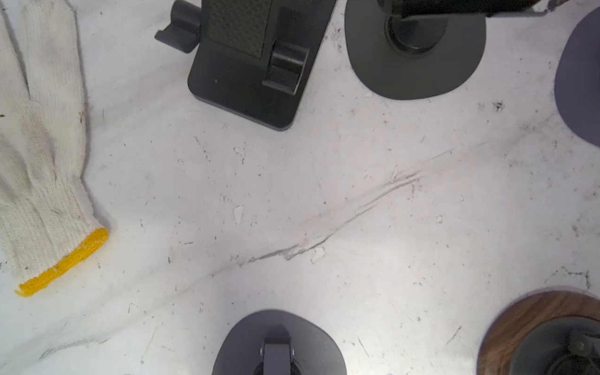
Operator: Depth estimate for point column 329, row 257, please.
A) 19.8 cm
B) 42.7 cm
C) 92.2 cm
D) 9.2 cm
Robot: A)
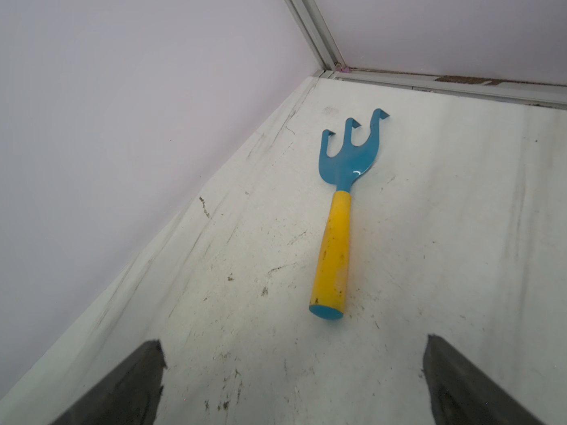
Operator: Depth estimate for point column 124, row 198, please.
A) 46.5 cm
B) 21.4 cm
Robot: A)
